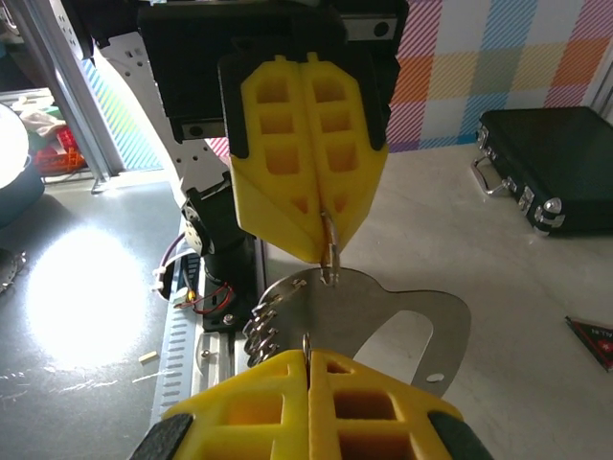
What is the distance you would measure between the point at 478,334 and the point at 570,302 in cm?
13.5

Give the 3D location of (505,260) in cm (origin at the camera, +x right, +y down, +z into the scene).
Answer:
(28.5, 4.0, 52.5)

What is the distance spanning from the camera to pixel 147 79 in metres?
0.416

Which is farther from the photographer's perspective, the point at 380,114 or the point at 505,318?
the point at 505,318

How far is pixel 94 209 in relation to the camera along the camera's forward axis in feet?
2.172

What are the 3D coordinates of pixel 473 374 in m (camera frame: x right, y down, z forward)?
(0.187, 0.156, 0.407)

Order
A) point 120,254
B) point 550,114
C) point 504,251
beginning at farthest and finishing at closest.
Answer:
point 550,114, point 120,254, point 504,251

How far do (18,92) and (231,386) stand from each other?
4.343 ft

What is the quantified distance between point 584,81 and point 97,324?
989 millimetres

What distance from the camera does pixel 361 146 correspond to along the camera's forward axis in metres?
0.119

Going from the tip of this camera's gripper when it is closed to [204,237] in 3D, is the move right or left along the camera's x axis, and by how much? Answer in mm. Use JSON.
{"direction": "left", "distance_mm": 112}

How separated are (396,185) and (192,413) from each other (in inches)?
25.13

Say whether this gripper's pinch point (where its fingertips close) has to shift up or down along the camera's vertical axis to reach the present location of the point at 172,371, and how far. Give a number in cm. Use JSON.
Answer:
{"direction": "down", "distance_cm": 12.5}

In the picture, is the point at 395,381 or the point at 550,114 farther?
the point at 550,114

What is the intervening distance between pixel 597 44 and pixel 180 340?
0.905 meters

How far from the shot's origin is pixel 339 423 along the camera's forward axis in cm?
6.1

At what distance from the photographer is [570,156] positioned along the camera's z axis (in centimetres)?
58.6

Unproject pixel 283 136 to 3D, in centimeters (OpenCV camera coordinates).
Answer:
(-0.6, -2.9, 11.5)

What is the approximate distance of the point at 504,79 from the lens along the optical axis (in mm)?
735

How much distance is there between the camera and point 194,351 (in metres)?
0.446

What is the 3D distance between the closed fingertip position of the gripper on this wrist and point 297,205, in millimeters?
47

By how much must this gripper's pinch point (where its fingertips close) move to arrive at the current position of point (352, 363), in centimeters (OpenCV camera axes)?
(1.0, -0.6, -1.1)

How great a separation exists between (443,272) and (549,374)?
166 millimetres

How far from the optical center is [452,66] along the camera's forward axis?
0.703 metres

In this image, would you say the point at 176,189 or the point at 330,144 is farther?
the point at 176,189

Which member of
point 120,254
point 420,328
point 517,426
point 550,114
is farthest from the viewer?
point 550,114

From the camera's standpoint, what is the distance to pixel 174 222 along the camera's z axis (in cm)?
62.2
